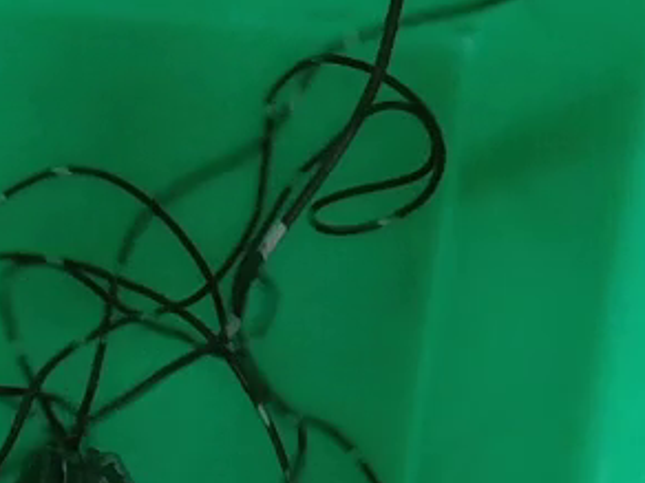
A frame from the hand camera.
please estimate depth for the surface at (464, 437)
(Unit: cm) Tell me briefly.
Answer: Estimated at 15.3 cm.
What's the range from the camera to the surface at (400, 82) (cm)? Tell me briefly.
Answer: 18.1 cm from the camera.
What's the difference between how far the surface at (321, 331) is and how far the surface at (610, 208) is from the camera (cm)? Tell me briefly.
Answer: About 6.5 cm further away.
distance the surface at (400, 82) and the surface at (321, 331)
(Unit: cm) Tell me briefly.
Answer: Just about 4.6 cm.
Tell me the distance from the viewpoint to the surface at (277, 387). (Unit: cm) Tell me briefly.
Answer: The camera is 17.6 cm from the surface at (277, 387).
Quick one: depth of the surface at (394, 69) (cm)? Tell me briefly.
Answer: It's 18.1 cm away.
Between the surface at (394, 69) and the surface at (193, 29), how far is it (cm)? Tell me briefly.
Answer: It comes to 3.6 cm.
